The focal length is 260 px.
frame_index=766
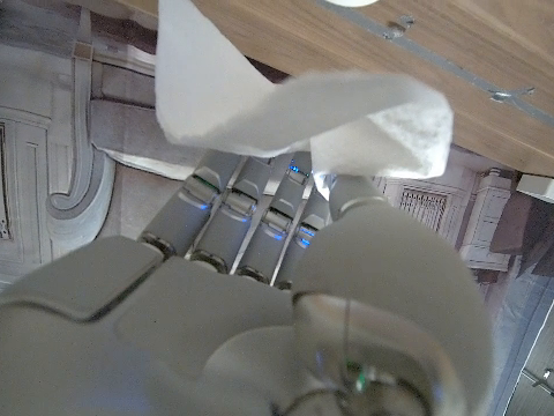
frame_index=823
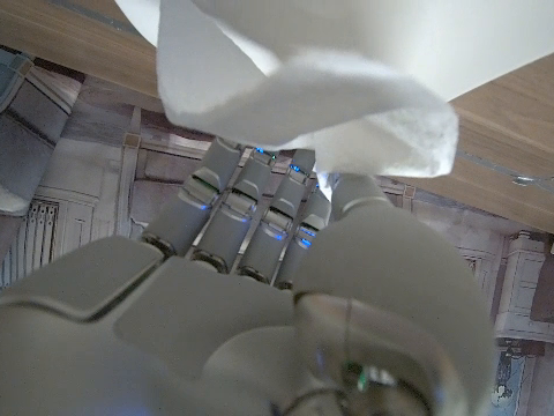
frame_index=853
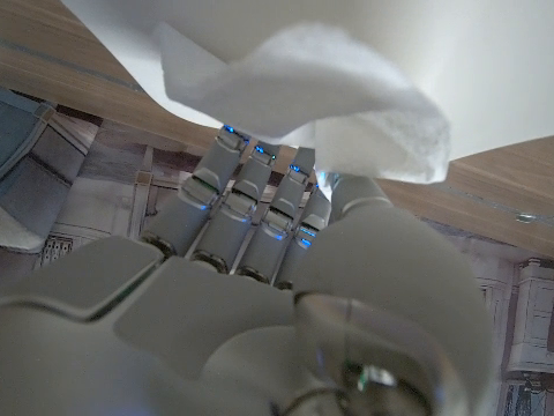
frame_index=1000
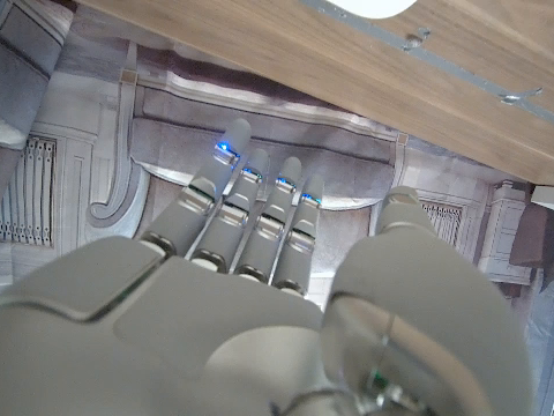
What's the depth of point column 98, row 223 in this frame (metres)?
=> Roughly 0.546m
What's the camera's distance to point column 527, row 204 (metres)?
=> Roughly 0.697m
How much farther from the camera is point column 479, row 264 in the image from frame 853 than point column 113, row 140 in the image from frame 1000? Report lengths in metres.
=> 0.084m
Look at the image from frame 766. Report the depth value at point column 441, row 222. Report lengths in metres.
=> Roughly 0.675m
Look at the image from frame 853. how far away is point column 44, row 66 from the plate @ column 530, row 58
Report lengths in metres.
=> Roughly 0.421m
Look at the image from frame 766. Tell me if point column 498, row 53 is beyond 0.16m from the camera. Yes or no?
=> Yes
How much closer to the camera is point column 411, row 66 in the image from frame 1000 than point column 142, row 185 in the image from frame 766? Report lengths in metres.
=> 0.196m
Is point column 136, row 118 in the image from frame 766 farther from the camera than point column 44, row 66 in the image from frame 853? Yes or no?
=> Yes
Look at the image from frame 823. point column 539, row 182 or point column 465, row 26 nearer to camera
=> Point column 465, row 26
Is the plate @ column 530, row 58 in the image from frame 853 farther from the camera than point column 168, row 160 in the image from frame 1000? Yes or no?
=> No
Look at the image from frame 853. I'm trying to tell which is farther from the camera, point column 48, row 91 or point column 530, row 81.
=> Point column 48, row 91
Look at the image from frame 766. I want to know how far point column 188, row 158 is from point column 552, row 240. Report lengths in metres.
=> Roughly 1.064m
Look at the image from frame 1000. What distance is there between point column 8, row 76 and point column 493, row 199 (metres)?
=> Roughly 1.098m
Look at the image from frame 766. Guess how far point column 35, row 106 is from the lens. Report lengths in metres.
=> Roughly 0.470m
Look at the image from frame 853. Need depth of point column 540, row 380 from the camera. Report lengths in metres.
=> Roughly 0.609m
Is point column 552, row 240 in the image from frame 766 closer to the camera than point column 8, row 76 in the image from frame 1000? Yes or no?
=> No
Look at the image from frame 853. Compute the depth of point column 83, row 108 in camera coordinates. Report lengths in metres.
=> Roughly 0.509m
